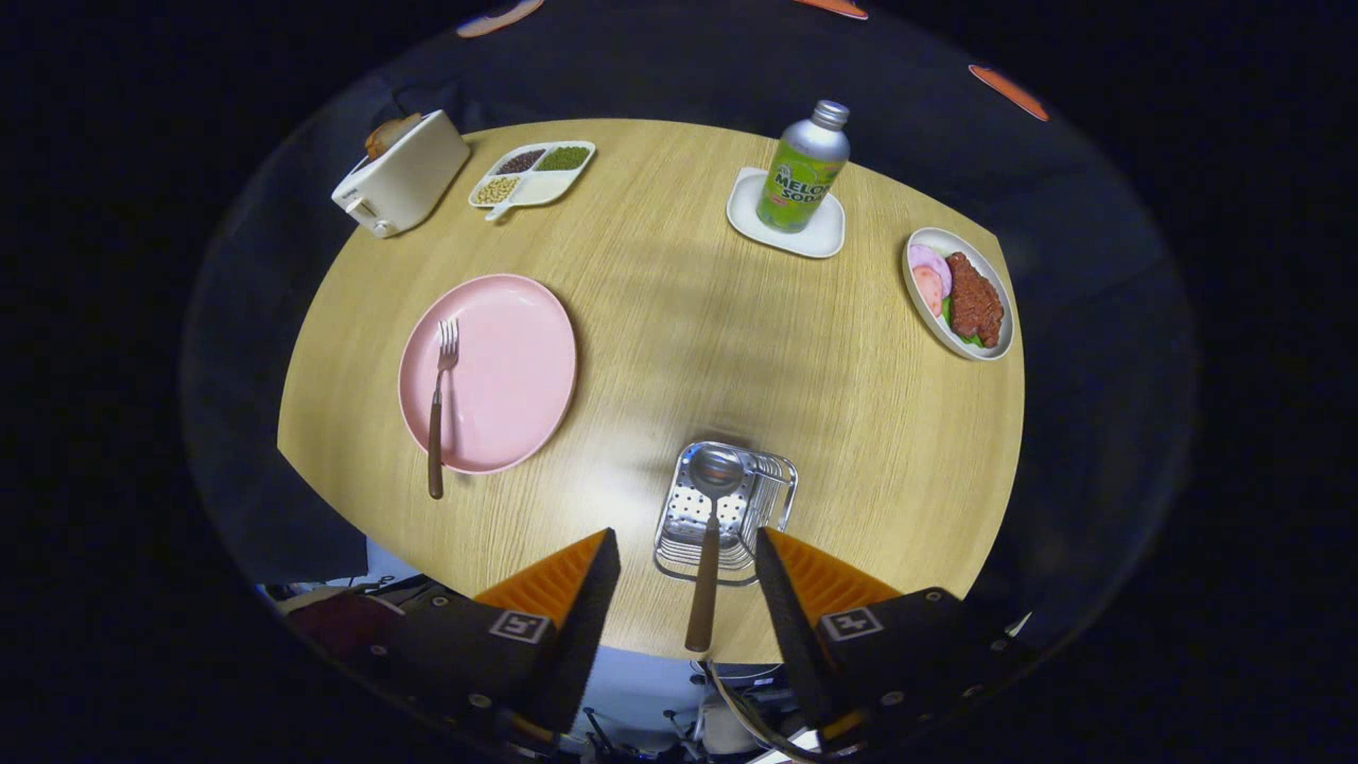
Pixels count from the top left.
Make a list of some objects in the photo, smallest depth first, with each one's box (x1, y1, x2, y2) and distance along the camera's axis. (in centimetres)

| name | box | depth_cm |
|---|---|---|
| green soda bottle | [756, 100, 850, 232] | 19.6 |
| fork with brown handle | [428, 318, 458, 499] | 29.0 |
| pink plate | [398, 274, 576, 473] | 29.1 |
| white divided plate | [468, 140, 596, 208] | 31.8 |
| white divided plate | [901, 227, 1016, 361] | 32.0 |
| white divided plate | [727, 167, 845, 259] | 32.9 |

